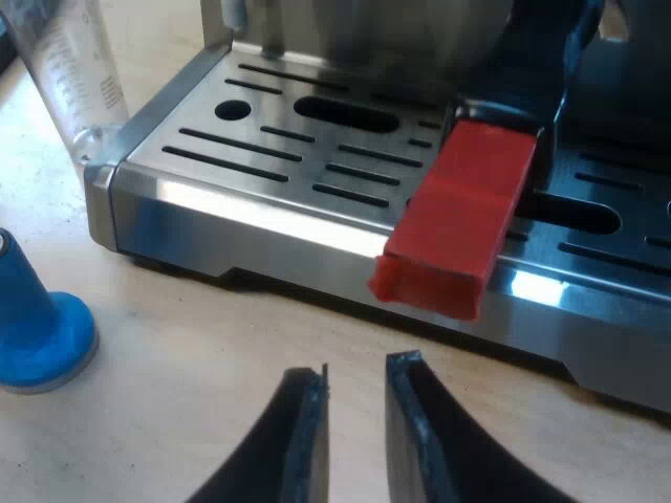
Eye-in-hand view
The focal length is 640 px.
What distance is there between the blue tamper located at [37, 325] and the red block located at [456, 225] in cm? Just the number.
21.5
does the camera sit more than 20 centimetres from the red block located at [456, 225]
no
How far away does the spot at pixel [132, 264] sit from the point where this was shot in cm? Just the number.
33.9
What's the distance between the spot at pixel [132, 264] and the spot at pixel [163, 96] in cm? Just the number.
9.3
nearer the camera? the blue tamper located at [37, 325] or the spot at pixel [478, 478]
spot at pixel [478, 478]
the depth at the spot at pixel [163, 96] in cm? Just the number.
34.9
